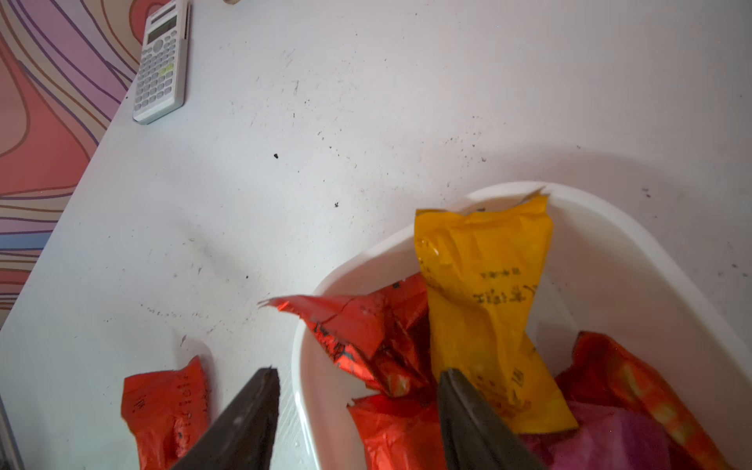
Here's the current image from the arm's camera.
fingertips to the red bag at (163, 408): 156 mm left, 113 mm down, 61 mm forward
